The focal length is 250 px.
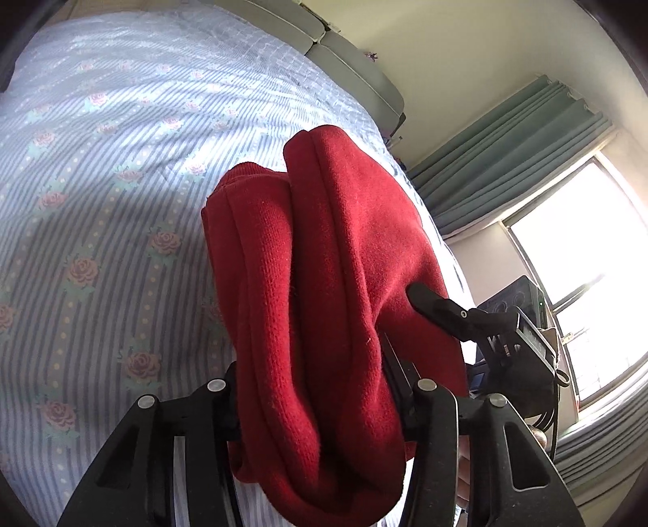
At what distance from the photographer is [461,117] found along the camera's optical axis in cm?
177.1

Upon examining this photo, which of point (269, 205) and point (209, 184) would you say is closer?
point (269, 205)

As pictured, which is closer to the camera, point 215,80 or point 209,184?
point 209,184

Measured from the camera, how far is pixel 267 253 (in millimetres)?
78

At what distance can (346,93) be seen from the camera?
1.19m

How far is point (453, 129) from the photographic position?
74.73 inches

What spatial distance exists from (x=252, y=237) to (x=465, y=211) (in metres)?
2.00

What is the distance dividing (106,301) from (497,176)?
2255mm

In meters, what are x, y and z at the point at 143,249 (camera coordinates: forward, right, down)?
(0.136, -0.119, -0.018)

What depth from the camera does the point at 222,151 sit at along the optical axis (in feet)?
0.74

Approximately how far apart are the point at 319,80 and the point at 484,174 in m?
1.51

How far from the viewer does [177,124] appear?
7.73 inches

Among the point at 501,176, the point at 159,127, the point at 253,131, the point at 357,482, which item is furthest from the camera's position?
the point at 501,176

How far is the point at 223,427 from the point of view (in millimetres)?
62

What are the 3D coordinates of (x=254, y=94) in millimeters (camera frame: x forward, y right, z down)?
(378, -128, -353)

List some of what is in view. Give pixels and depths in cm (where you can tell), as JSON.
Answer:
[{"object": "bed", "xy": [101, 183]}, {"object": "folded red sweater", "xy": [324, 292], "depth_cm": 8.1}]

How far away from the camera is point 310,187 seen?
0.09 metres

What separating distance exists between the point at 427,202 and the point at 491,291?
0.97 m
